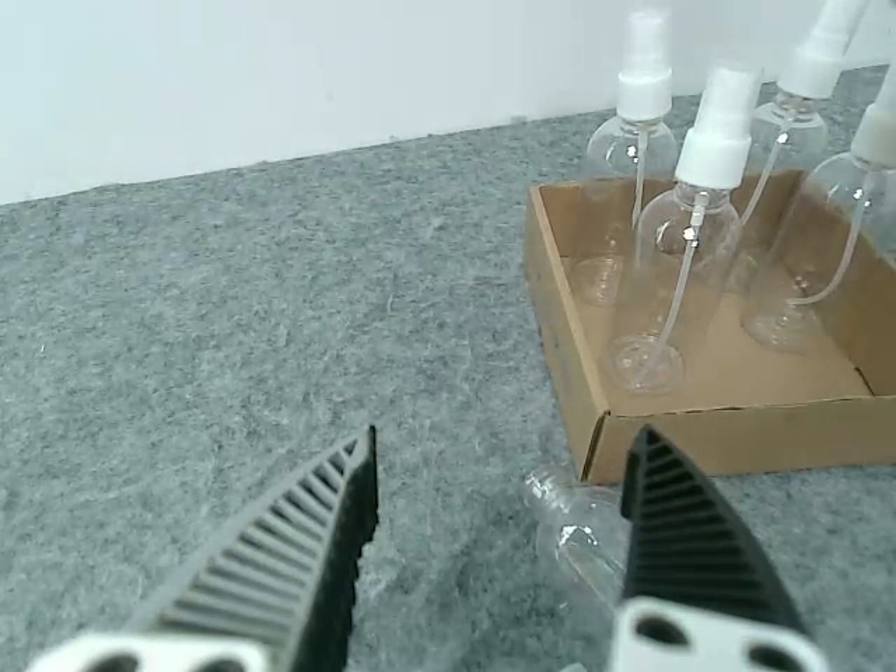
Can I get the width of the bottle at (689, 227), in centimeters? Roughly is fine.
4
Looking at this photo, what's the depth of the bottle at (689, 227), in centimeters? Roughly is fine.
24
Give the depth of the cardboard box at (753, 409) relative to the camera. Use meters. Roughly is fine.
0.23
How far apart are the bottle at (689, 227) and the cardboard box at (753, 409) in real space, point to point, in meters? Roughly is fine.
0.07
